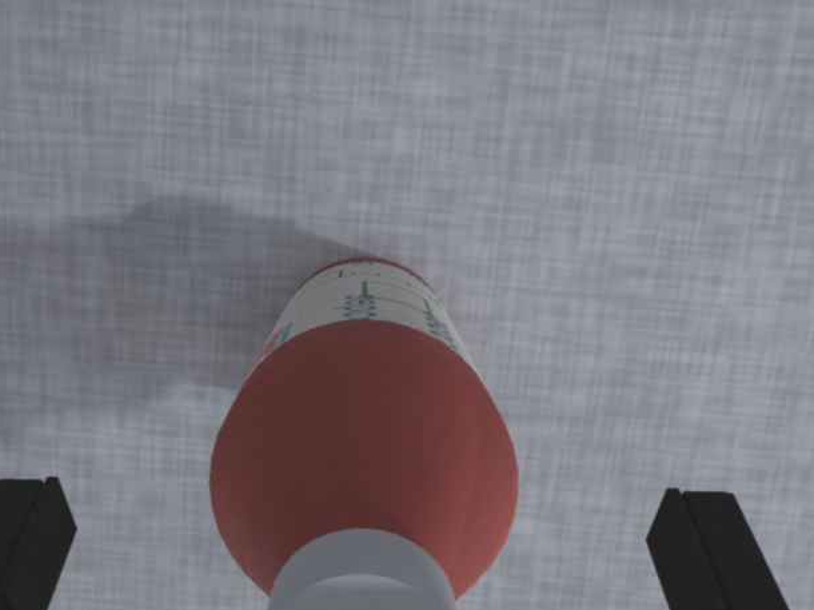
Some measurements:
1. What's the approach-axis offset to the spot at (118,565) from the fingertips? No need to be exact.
105 mm
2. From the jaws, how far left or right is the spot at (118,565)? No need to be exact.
left by 104 mm
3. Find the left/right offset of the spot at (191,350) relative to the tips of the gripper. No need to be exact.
left by 69 mm
